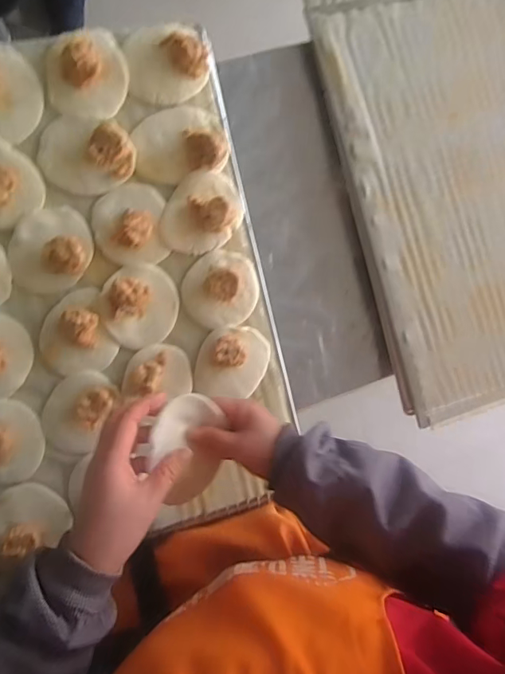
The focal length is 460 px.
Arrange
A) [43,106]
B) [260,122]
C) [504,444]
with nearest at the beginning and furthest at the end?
[43,106]
[260,122]
[504,444]

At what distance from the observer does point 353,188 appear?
25.04 inches

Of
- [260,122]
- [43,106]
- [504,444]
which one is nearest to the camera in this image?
[43,106]

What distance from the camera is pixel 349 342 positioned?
2.198 feet

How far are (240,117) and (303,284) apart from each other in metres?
0.245

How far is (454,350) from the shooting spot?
661mm

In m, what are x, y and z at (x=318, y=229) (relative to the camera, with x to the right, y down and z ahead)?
(0.095, -0.155, 0.664)

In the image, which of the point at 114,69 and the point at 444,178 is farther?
the point at 444,178

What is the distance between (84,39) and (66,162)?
0.133m

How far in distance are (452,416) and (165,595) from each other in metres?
0.453

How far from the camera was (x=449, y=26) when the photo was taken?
25.71 inches

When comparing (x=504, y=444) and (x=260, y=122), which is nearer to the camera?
(x=260, y=122)

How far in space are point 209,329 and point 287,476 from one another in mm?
226

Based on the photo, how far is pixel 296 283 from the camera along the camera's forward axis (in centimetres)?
65.1

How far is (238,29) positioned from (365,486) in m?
1.730

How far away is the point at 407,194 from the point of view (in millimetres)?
647

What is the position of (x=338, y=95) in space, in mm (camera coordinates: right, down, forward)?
(117, -326, 618)

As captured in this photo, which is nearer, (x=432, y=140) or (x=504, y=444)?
(x=432, y=140)

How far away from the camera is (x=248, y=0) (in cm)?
156.6

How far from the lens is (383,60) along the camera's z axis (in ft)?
2.080

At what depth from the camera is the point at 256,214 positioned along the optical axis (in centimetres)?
64.7

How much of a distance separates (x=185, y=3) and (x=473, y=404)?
1.579 meters

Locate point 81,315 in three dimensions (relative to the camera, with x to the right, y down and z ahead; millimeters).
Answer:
(-191, -24, 512)
